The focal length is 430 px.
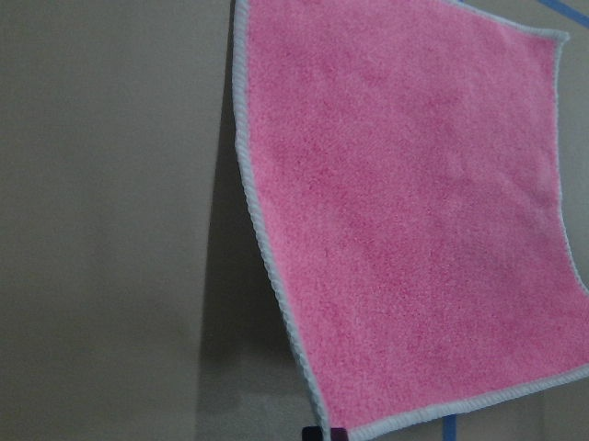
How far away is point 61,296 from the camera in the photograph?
0.538 ft

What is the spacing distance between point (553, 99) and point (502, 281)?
14.7 centimetres

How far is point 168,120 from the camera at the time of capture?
0.19 metres

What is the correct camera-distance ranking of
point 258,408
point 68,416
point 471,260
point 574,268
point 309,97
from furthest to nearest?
point 574,268, point 471,260, point 309,97, point 258,408, point 68,416

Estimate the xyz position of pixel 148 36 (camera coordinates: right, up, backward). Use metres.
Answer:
(-0.064, 0.082, -0.188)

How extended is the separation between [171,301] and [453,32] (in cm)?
23.2

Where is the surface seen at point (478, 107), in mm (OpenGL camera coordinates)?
(117, 73, -271)

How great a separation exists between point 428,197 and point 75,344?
189 mm

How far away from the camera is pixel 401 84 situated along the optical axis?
24.4cm

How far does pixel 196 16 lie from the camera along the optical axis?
19.9 centimetres

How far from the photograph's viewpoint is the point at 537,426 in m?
0.27

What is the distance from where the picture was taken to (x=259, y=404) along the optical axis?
19.3 cm

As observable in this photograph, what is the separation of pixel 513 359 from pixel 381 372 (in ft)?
0.33

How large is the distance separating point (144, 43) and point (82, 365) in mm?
137

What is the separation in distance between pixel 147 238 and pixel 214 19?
0.355ft

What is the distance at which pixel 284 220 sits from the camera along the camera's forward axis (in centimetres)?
20.4

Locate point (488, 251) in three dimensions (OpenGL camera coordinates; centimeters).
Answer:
(11.8, -1.8, -26.0)

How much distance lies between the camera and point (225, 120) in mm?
200

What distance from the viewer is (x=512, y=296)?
26.4 centimetres

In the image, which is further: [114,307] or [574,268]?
[574,268]

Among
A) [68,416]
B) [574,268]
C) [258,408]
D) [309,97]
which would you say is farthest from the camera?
[574,268]

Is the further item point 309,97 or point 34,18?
point 309,97

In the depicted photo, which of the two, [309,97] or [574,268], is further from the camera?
[574,268]
